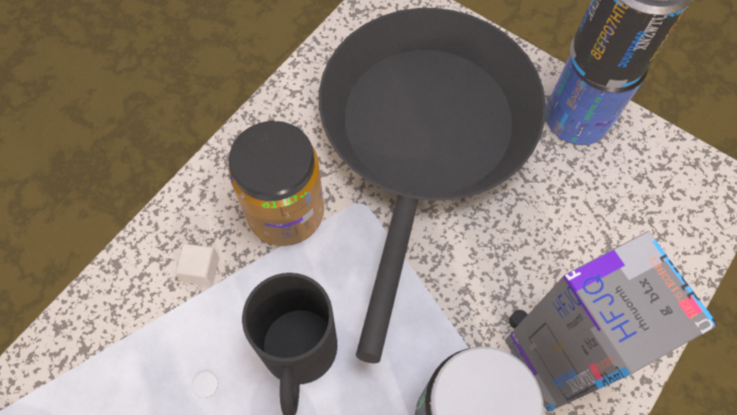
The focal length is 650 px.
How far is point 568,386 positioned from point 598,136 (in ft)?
0.963

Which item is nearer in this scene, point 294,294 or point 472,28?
point 294,294

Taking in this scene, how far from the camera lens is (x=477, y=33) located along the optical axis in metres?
0.738

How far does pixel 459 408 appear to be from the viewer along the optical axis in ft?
1.553

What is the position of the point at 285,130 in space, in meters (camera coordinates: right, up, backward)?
(-0.074, 0.069, -0.582)

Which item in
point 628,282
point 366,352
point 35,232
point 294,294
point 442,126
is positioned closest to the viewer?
point 628,282

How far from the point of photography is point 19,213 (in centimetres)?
150.9

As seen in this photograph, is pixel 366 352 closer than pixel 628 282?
No

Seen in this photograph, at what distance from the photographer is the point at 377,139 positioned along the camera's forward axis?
714mm

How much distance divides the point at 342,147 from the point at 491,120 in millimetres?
174

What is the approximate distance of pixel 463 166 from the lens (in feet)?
2.301

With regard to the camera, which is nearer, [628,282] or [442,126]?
[628,282]

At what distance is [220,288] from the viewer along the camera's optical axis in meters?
0.648

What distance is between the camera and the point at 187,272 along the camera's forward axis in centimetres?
62.2

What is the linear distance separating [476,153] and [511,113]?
0.066 metres

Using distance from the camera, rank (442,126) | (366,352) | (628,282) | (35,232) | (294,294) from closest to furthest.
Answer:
(628,282)
(366,352)
(294,294)
(442,126)
(35,232)

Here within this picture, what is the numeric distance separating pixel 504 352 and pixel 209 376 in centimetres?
28.3

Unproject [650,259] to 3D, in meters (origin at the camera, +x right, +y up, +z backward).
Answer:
(0.193, -0.035, -0.447)

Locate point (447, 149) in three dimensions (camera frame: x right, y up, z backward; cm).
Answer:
(8.6, 6.3, -71.0)

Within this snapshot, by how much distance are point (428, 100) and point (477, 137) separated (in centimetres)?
7.0

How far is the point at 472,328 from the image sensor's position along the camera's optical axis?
63.4 centimetres

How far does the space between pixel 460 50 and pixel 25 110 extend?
1296 millimetres

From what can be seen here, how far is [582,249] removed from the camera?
0.669 m
